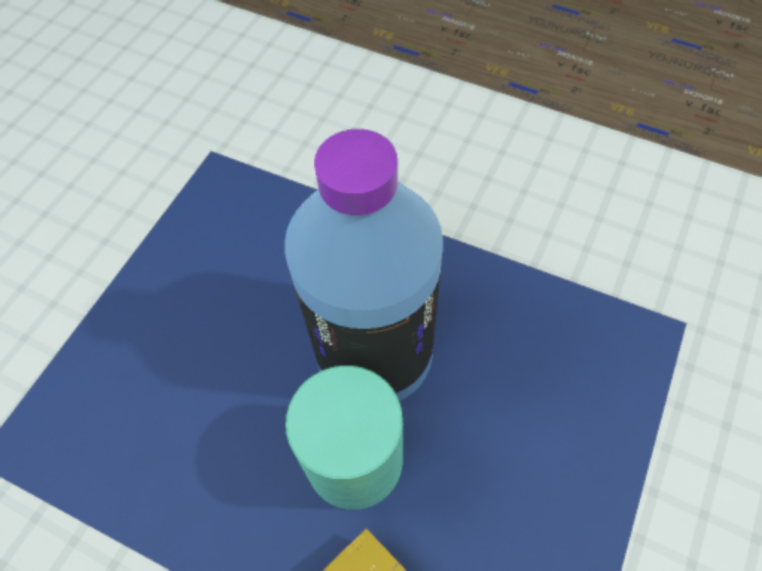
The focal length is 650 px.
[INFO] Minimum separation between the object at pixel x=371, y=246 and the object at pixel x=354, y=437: 5 mm
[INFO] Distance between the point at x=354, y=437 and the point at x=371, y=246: 89 mm
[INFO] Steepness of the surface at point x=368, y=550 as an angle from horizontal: 15°
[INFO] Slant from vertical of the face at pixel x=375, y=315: 1°
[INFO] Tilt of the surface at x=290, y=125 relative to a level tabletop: 0°
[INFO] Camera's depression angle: 61°
